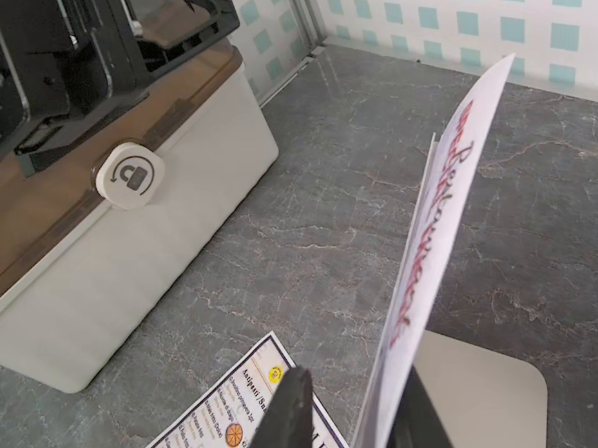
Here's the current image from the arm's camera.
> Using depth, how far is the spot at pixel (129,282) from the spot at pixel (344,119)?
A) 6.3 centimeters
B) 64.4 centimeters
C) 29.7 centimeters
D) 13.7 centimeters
C)
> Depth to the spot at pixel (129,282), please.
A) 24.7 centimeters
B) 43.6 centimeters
B)
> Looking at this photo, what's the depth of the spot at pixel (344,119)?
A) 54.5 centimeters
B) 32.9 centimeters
A)
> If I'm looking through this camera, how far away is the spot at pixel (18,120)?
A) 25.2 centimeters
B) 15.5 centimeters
B)
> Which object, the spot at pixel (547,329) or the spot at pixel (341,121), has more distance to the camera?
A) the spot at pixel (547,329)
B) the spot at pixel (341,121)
B)
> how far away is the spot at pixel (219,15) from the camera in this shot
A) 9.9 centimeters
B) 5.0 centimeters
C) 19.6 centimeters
C)
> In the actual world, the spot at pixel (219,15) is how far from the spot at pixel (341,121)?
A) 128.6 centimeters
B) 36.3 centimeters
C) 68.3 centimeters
B)
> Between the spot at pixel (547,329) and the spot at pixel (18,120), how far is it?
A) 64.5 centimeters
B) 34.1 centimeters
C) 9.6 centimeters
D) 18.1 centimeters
B)
